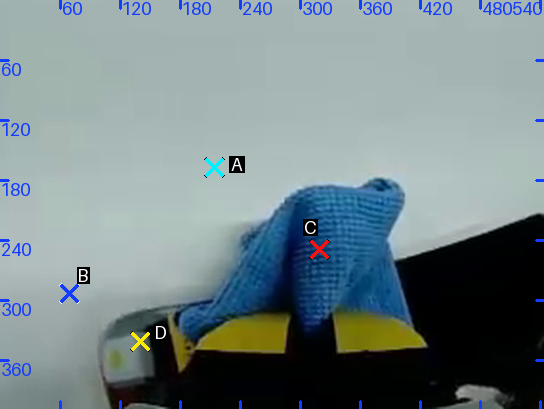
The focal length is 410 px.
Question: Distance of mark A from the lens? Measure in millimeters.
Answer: 146

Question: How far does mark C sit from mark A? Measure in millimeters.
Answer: 52

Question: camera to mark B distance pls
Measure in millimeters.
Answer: 122

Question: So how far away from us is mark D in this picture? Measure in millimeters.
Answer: 116

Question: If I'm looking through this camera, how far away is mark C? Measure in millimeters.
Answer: 119

